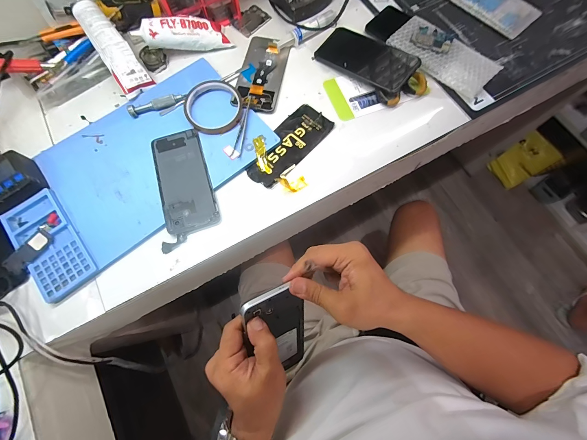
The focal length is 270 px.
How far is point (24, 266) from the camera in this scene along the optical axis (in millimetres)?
355

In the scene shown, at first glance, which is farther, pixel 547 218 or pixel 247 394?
pixel 547 218

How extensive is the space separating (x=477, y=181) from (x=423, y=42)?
3.192ft

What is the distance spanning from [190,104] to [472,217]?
48.25 inches

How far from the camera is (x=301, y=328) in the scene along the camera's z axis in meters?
0.351

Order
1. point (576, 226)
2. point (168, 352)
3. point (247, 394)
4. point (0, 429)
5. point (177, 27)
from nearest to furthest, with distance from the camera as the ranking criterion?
point (247, 394)
point (0, 429)
point (177, 27)
point (168, 352)
point (576, 226)

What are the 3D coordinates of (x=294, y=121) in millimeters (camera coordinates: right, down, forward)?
(2, -160, 433)

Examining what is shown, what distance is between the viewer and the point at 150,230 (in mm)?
374

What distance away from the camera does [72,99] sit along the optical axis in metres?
0.460

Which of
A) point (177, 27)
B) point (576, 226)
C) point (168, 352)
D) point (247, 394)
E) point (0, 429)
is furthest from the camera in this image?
point (576, 226)

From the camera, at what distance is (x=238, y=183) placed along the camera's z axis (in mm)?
401

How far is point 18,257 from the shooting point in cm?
35.3

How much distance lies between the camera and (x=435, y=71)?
1.452ft

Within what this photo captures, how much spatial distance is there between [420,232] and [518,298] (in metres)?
0.844

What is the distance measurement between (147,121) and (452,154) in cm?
125.2

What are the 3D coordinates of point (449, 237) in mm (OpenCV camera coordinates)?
(677, 77, 1161)

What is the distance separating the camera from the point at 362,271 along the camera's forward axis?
0.271 meters

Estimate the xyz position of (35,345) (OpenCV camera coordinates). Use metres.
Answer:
(-0.320, 0.155, 0.332)

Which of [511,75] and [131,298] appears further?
[511,75]

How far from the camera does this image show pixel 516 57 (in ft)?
1.519

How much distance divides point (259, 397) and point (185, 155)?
1.103 ft

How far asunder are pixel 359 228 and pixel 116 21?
3.282 ft

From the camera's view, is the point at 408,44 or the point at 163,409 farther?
the point at 163,409
